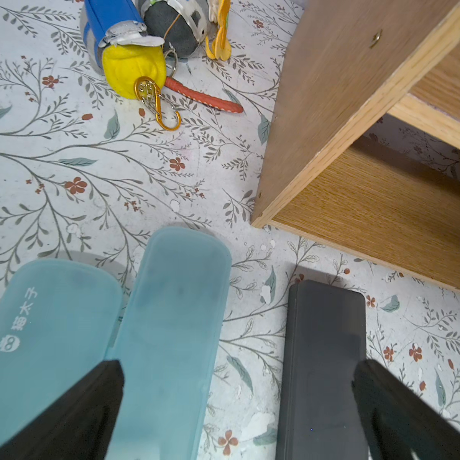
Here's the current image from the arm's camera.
| finger alignment to the carabiner located at 149,91 (inches; count right and down as positive) | -4, -3 |
| the carabiner located at 149,91 forward offset from the fingertips along the approach axis (inches) | 8 |
